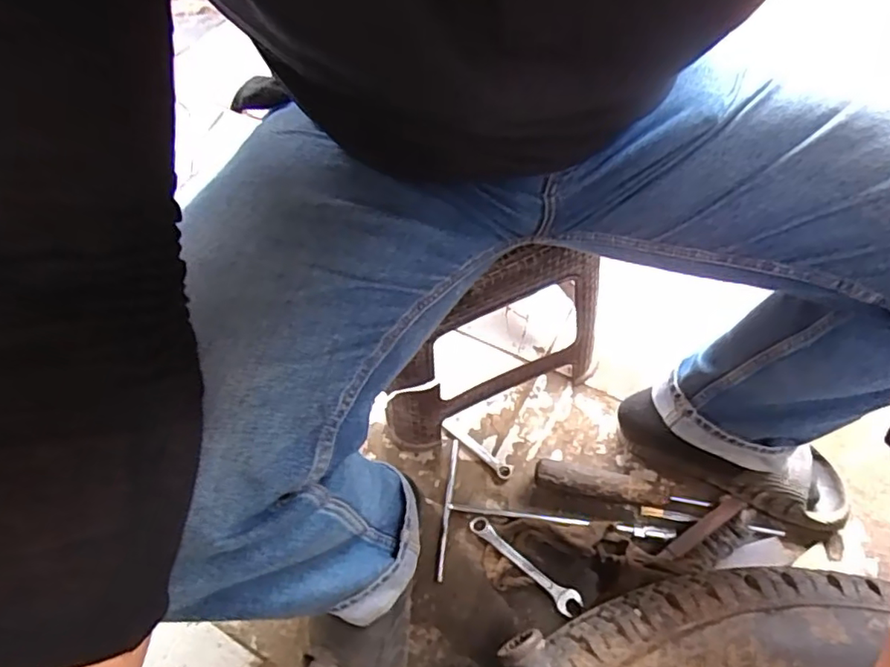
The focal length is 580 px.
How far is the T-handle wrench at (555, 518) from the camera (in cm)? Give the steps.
Opposite edges: (442, 507), (676, 536)
Real size parallel to the image plane ≈ 30.4 cm
Apparent size = √((676 - 442)² + (536 - 507)²) = 236 px
Depth = focal length · real size / apparent size = 580 · 30.4 / 236 = 74.7 cm
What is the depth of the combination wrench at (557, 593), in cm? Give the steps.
Opposite edges: (476, 517), (580, 613)
Real size parallel to the image plane ≈ 17.6 cm
Apparent size = √((580 - 476)² + (613 - 517)²) = 142 px
Depth = focal length · real size / apparent size = 580 · 17.6 / 142 = 71.9 cm
